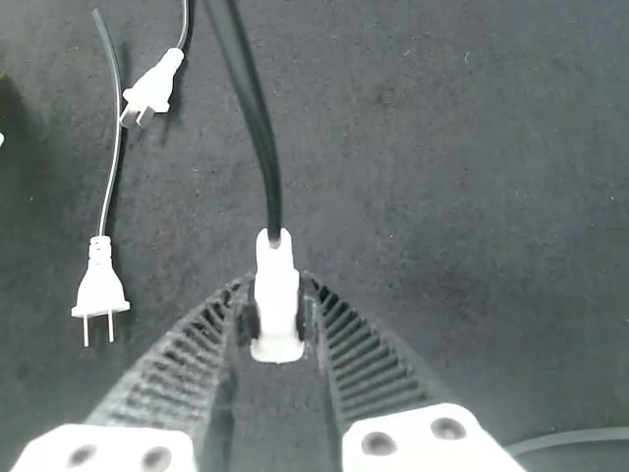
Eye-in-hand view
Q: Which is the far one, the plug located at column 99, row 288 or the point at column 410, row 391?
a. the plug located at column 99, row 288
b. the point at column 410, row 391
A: a
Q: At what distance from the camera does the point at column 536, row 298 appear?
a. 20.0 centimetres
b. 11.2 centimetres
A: a
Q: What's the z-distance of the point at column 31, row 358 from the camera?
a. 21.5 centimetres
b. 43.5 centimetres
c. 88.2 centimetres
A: a
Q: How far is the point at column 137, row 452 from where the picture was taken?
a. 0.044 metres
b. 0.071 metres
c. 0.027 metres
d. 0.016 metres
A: b
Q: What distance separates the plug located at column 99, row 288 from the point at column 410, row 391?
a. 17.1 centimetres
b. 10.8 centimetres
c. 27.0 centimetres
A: a
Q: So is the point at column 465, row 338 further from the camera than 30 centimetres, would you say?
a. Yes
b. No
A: b
